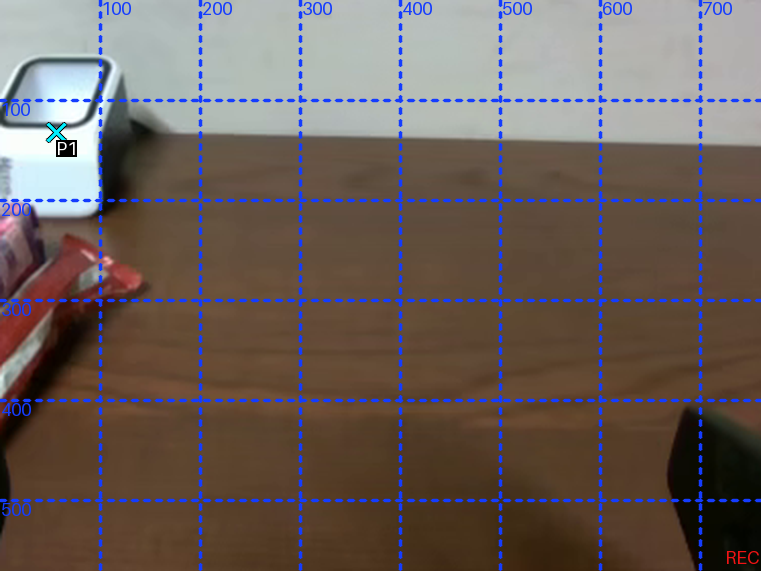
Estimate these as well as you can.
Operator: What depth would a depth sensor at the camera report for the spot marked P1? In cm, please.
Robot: About 45.3 cm.
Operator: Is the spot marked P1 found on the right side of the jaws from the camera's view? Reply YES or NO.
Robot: NO.
